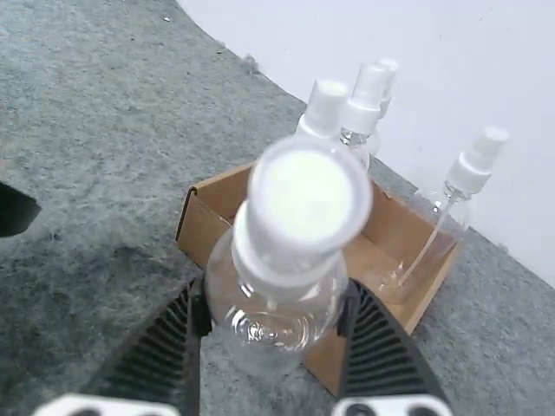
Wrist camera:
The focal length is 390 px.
By my estimate, the spot at pixel (167, 112) is 392 millimeters from the camera.
The range from the camera to the spot at pixel (237, 141) is 397 millimeters.
Between the spot at pixel (368, 13) and the spot at pixel (464, 305), the nearer to the camera turns out to be the spot at pixel (464, 305).
By my estimate, the spot at pixel (518, 308) is 340 millimeters from the camera.
Along the optical axis, the spot at pixel (32, 387) is offset behind the spot at pixel (139, 391) by 97 millimeters.
The actual distance between the spot at pixel (139, 391) and the spot at pixel (368, 13) is close to 464 millimeters.
